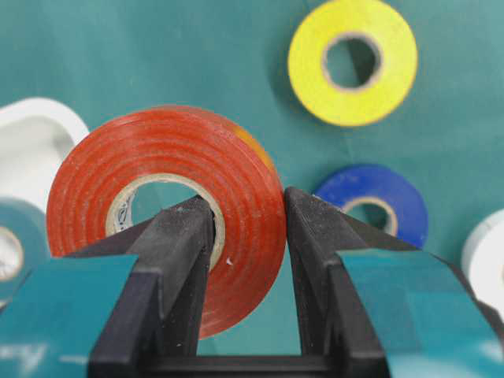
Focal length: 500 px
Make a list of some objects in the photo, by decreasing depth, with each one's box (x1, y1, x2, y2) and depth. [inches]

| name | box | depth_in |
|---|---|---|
| blue tape roll | [0, 198, 50, 306] | 13.7 |
| white tape roll | [0, 98, 89, 213] | 13.1 |
| blue tape roll | [314, 165, 428, 248] | 12.4 |
| white tape roll | [461, 210, 504, 320] | 12.3 |
| yellow tape roll | [288, 0, 417, 127] | 11.6 |

